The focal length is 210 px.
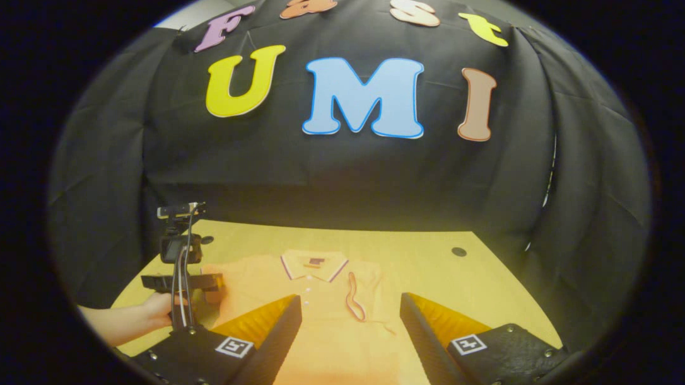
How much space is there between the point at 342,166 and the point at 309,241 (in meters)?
0.279

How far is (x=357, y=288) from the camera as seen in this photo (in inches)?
15.44

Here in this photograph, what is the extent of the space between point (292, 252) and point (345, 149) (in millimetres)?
366

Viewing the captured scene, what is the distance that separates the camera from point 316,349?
0.243m

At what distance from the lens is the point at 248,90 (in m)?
0.508

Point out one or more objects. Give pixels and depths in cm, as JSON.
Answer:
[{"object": "orange shirt", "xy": [324, 319], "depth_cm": 31.4}]

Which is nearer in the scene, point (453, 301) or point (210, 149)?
point (453, 301)

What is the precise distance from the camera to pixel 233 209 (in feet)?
2.159

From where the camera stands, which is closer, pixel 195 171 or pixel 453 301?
pixel 453 301

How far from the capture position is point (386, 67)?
0.481 m

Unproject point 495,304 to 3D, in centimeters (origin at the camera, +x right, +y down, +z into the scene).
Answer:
(37.4, 29.8, 30.6)

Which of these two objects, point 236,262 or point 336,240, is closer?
point 236,262

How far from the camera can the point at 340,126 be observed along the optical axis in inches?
21.95

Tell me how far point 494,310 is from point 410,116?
0.634 m

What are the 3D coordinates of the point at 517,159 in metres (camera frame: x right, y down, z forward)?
(0.637, -0.161, 0.522)

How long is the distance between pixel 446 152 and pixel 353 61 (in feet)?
1.419

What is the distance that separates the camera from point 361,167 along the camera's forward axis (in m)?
0.598

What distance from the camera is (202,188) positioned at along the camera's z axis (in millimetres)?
628
